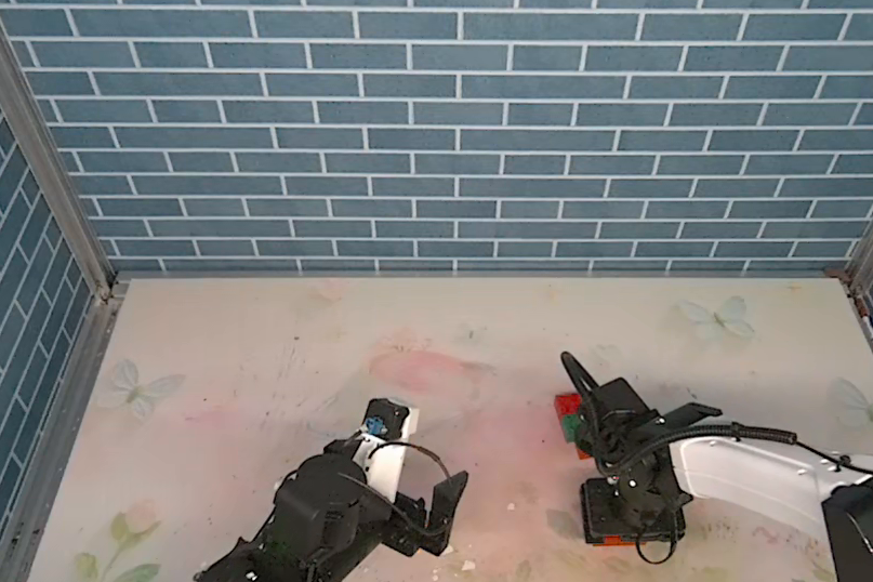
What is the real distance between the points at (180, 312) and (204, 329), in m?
0.049
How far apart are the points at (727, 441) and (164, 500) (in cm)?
67.8
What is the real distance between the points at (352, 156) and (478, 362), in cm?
33.8
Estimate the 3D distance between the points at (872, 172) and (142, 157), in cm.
102.8
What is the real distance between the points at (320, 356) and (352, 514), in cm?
53.5
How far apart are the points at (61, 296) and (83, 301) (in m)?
0.082
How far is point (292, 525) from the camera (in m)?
0.612
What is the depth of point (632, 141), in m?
1.079
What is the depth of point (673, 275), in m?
1.281
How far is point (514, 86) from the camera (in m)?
1.020
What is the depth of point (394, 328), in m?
1.165
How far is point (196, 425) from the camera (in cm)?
106.5
